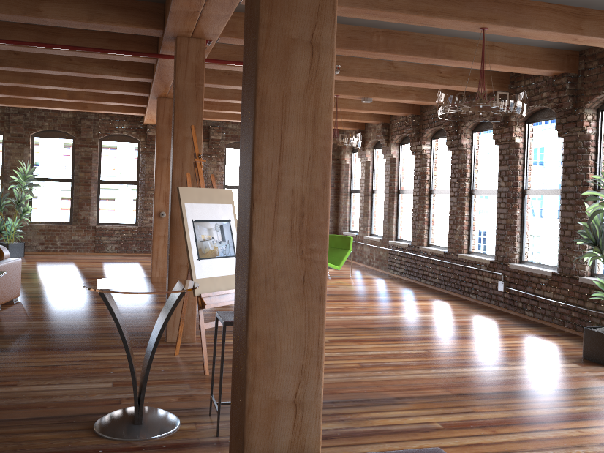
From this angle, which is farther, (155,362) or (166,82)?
(166,82)

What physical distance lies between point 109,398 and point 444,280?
7291 millimetres

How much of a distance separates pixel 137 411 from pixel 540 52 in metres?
6.06

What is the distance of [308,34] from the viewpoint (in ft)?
7.53

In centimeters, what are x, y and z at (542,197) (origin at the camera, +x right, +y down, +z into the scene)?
(324, -40, 868)

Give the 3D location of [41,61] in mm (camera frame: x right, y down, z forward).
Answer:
(-3564, -2251, 8852)

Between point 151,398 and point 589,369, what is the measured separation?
13.2ft

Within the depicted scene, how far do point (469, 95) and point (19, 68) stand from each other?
248 inches

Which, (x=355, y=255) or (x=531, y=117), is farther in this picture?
(x=355, y=255)

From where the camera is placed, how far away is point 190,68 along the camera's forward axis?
6503 mm

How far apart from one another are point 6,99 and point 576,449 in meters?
12.2

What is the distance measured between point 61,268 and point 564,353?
9187 millimetres

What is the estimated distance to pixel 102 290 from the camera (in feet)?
12.8

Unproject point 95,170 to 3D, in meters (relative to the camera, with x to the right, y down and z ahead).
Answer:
(-4.81, -1.30, 15.16)

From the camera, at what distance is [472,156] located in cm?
1047

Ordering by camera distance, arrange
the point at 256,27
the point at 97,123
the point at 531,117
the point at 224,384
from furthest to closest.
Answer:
the point at 97,123, the point at 531,117, the point at 224,384, the point at 256,27

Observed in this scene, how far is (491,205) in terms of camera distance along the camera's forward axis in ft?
32.5

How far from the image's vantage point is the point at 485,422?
4520 mm

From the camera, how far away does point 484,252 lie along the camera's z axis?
10.1 meters

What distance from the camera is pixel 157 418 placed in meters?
4.18

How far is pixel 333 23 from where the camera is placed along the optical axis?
2.32 meters

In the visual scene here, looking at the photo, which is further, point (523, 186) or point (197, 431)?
point (523, 186)

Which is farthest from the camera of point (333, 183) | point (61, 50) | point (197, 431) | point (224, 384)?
point (333, 183)
